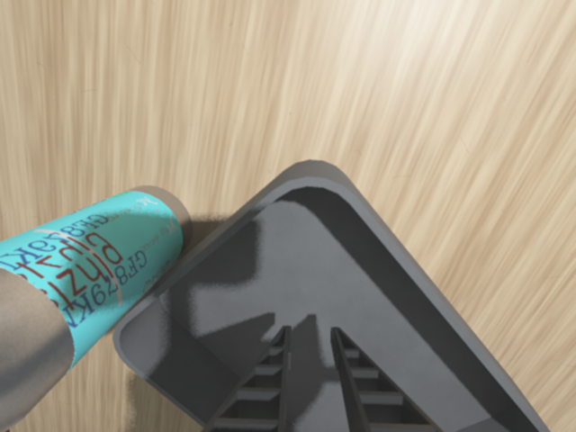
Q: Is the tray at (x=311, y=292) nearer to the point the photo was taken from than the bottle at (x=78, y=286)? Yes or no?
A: no
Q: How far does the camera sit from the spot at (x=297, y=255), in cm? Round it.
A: roughly 18 cm
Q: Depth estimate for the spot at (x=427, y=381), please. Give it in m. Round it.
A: roughly 0.21 m
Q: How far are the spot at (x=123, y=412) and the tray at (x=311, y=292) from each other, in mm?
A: roughly 222 mm
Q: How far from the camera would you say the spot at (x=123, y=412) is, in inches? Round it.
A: roughly 10 in
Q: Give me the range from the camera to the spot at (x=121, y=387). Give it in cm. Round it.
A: roughly 25 cm
